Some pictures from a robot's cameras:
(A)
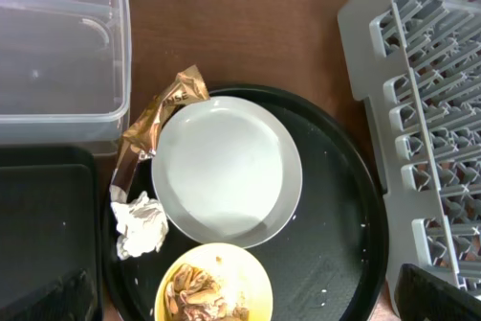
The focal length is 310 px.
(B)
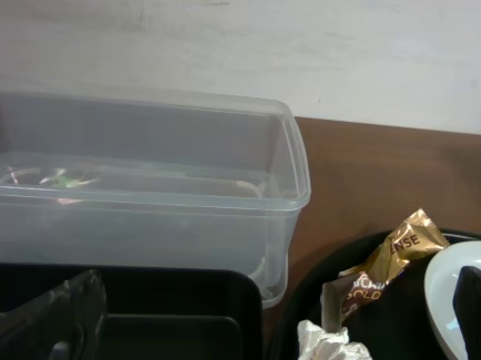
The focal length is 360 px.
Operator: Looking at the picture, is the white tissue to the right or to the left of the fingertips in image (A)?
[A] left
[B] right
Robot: [A] left
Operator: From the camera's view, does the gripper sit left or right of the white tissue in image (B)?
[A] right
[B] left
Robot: [B] left
